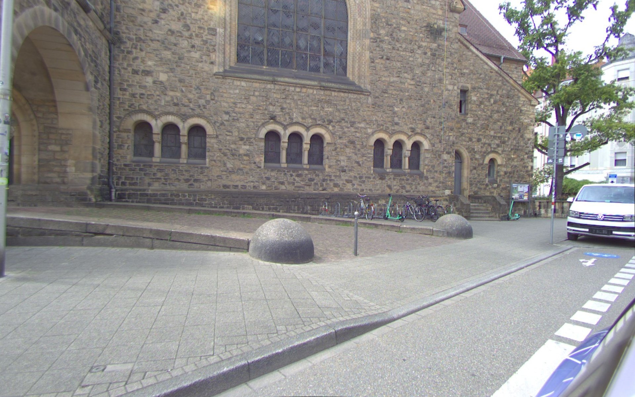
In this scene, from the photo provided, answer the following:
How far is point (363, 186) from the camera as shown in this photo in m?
15.8

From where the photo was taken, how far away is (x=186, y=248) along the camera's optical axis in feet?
21.7

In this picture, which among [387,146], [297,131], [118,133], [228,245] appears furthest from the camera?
[387,146]

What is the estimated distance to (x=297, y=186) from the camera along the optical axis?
1489 centimetres

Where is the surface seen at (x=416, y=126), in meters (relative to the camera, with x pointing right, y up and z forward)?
(5.19, 3.32, 16.54)

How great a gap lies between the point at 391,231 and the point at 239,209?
223 inches

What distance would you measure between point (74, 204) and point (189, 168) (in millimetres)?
4128

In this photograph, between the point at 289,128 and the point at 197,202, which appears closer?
the point at 197,202

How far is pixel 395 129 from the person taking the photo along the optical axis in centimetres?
1619

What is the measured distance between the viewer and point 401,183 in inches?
642

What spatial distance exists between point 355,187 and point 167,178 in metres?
8.27

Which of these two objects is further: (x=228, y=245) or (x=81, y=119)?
(x=81, y=119)

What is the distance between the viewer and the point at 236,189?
14139 mm

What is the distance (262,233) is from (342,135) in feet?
33.0

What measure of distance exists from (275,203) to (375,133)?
231 inches

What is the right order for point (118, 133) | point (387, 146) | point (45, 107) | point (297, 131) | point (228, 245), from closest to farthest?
point (228, 245), point (45, 107), point (118, 133), point (297, 131), point (387, 146)

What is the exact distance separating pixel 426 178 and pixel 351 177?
4074 mm

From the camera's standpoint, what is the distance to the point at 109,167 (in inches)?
501

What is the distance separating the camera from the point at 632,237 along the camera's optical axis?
9786 mm

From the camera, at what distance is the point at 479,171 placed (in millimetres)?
18823

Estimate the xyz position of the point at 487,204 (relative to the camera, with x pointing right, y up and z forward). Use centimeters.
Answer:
(932, -49, 1750)

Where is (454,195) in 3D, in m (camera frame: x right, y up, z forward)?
(7.19, -0.03, 16.67)

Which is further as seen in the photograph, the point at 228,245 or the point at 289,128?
the point at 289,128
